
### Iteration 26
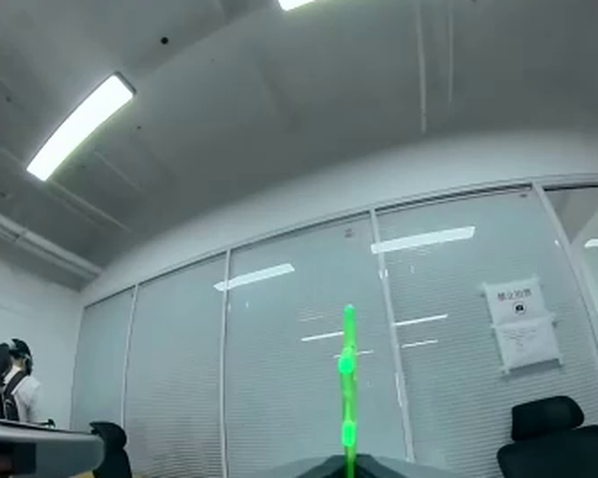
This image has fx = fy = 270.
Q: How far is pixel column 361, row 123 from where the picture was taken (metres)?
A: 2.42 metres.
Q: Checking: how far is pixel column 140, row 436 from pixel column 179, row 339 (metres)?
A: 0.87 metres.
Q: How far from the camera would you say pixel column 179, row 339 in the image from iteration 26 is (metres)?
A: 1.98 metres.
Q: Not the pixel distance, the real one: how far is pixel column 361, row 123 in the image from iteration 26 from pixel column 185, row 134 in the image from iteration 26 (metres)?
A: 1.75 metres.

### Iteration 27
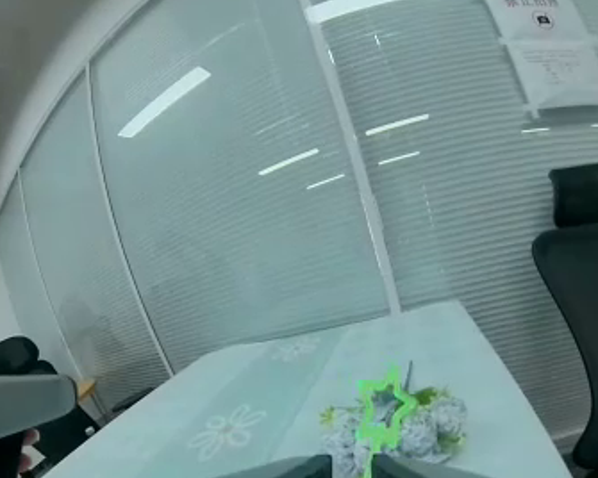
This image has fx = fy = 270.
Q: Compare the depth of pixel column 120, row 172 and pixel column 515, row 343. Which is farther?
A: Pixel column 120, row 172.
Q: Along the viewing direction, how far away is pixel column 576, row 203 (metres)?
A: 0.51 metres.
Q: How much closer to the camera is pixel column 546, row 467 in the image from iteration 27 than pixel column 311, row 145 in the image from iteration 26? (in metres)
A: 2.39 metres.
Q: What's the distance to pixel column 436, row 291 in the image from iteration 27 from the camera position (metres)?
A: 0.76 metres.
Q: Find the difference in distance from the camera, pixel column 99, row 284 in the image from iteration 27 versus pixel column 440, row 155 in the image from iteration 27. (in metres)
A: 0.65 metres.
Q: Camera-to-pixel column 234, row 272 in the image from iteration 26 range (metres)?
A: 2.08 metres.
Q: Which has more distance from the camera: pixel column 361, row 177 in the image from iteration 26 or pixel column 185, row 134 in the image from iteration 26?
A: Pixel column 185, row 134 in the image from iteration 26.
